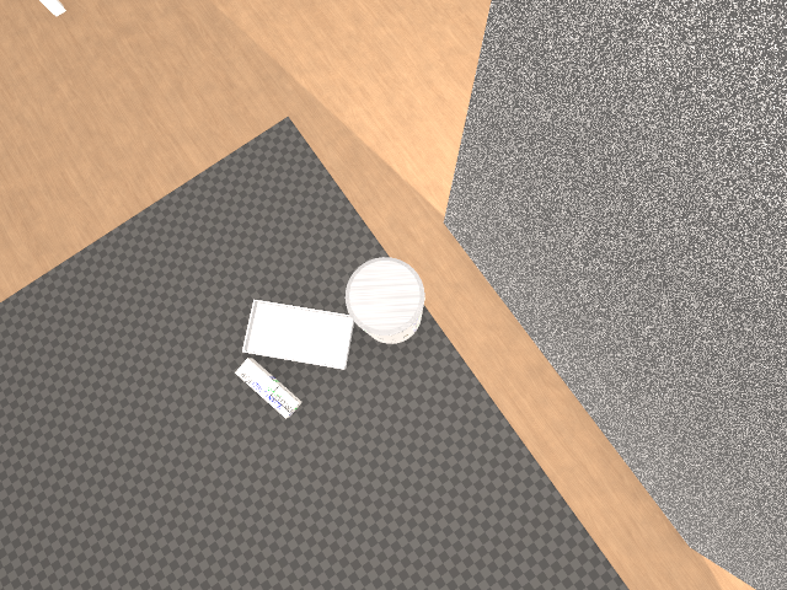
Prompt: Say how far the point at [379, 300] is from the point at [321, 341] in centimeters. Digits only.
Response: 14.3

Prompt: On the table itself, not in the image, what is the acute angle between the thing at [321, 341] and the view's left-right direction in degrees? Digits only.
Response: 10

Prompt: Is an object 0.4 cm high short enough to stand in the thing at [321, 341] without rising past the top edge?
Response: Yes

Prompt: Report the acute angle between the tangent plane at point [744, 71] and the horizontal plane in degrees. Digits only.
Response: 90

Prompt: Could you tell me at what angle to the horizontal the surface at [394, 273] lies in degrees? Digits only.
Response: 0

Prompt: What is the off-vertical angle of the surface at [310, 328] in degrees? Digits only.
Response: 90

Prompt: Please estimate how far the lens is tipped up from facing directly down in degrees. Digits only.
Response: 10

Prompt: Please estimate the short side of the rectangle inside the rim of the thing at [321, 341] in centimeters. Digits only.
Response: 5.5

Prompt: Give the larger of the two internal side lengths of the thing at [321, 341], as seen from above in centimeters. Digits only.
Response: 10.9

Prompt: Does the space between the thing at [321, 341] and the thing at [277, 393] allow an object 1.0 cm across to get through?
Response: No

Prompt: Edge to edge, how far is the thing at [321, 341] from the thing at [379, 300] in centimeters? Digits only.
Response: 0.7

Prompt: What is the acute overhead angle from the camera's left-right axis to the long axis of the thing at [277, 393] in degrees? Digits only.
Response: 39

